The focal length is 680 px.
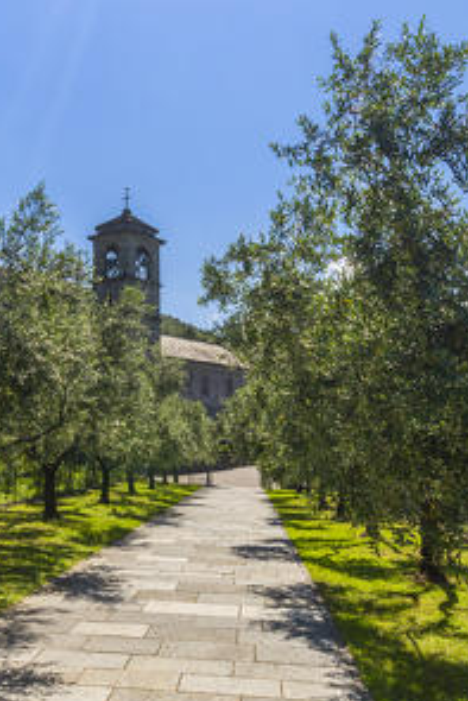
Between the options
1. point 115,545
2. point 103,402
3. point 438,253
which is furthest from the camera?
point 103,402

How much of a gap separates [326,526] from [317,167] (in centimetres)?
2565

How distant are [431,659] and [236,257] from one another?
9814 mm

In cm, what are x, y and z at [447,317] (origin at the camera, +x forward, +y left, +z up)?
(897, -275, 48)

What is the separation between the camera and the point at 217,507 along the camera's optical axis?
138 feet

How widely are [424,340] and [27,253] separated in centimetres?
1457

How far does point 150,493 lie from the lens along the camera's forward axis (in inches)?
1910

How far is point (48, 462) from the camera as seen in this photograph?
27.6m

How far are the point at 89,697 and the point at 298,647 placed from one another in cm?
415

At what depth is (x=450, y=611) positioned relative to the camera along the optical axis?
51.8ft

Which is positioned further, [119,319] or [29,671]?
[119,319]

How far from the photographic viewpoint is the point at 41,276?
20.0 metres

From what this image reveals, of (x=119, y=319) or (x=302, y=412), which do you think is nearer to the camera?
(x=302, y=412)

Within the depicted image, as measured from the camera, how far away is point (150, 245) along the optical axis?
7210cm

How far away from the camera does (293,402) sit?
54.4ft

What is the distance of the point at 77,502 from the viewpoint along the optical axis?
3654 cm

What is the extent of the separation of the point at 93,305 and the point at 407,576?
64.7 ft

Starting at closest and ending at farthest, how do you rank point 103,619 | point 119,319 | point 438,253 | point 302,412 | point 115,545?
point 438,253, point 103,619, point 302,412, point 115,545, point 119,319

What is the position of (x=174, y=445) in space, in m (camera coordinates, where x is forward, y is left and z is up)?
(46.89, 4.06, -6.06)

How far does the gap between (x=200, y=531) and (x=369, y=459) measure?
66.1 feet

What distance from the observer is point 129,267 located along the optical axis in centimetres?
7022

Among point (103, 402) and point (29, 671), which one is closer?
point (29, 671)

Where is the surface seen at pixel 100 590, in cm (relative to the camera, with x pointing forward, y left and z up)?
(1624, 303, -525)
